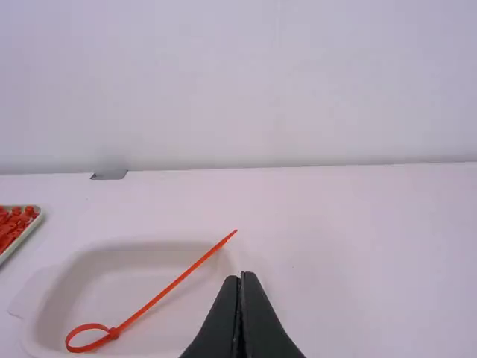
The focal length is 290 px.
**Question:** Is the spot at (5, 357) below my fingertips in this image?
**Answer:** Yes.

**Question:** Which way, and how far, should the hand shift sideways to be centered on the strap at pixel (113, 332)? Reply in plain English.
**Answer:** Roughly 12.3 centimeters to the left for the strap at pixel (113, 332).

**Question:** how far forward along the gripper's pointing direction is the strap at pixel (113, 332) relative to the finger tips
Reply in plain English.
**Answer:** About 11.7 centimeters, forward only.

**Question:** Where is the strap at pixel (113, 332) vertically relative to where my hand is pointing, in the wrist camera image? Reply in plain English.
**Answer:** That's 17.9 centimeters down, gripper frame.

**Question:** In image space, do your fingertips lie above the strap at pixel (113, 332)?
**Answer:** Yes.

